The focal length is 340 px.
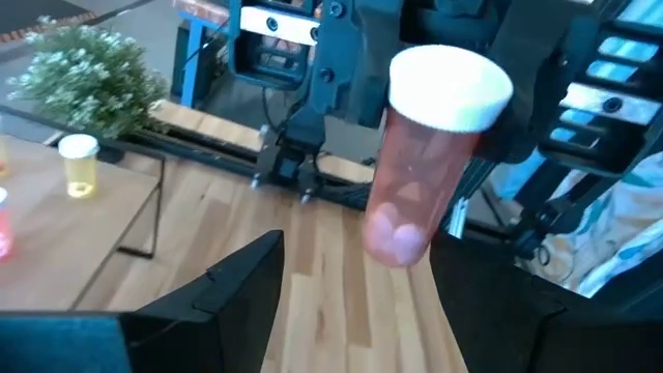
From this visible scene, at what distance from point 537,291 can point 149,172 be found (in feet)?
2.086

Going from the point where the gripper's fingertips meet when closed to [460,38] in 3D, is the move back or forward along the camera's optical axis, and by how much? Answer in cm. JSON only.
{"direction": "forward", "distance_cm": 3.3}

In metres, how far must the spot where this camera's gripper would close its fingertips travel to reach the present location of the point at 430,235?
0.022

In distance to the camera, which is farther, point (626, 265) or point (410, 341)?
point (626, 265)

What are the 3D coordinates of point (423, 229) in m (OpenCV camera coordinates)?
(0.028, 0.013, 0.107)

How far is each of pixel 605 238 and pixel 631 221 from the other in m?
0.194

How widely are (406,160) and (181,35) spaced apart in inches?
86.01

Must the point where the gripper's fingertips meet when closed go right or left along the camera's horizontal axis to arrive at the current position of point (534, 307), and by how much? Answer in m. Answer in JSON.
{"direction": "right", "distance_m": 0.027}

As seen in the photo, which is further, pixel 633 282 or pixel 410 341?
pixel 633 282

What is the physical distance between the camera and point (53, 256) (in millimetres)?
280

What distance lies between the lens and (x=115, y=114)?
1.547ft

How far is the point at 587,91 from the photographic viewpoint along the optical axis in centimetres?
14.6

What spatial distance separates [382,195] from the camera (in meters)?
0.104

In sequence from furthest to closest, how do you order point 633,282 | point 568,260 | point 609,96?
point 568,260 → point 633,282 → point 609,96

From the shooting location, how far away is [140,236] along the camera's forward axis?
489mm

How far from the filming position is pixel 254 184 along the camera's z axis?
0.659 metres

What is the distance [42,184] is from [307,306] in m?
0.354

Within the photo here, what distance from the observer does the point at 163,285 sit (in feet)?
1.470

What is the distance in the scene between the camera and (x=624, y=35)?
143 mm

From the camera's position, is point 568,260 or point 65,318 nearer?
point 65,318

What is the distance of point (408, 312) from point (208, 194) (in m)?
0.406

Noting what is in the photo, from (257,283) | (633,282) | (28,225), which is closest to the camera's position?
(257,283)

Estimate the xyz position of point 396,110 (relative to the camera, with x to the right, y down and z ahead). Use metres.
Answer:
(0.017, -0.022, 0.092)

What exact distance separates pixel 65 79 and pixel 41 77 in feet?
0.095

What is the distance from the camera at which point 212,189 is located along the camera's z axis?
617 millimetres

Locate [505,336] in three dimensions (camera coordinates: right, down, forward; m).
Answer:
(0.036, 0.031, 0.070)

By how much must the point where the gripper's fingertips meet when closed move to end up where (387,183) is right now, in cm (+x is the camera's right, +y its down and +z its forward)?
(0.6, -2.1, -0.8)
